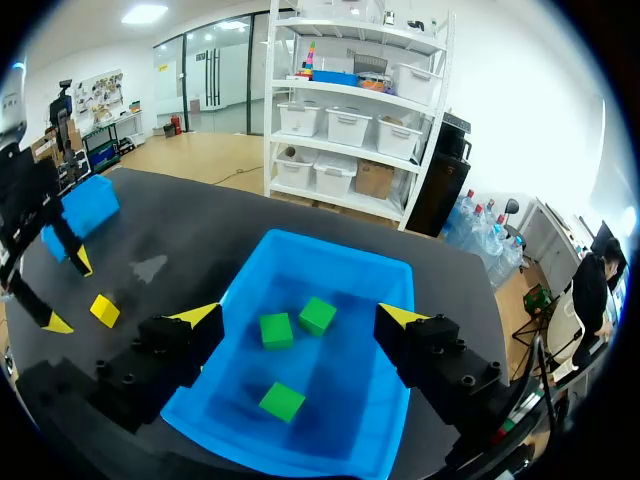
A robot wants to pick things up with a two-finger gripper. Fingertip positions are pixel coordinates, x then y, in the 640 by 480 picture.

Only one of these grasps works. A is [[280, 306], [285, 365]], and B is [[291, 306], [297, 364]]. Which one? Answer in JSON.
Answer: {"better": "A", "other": "blocked"}

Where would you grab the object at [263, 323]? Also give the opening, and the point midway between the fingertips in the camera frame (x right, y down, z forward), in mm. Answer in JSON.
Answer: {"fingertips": [[274, 367], [283, 305]], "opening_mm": 76, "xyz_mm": [-30, 110, 207]}

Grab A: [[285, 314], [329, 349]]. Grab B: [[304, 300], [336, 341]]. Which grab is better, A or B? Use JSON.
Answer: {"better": "B", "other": "blocked"}

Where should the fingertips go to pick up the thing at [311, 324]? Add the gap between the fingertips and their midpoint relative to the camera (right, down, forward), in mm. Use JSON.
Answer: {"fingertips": [[296, 311], [336, 332]], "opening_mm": 52, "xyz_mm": [10, 99, 222]}

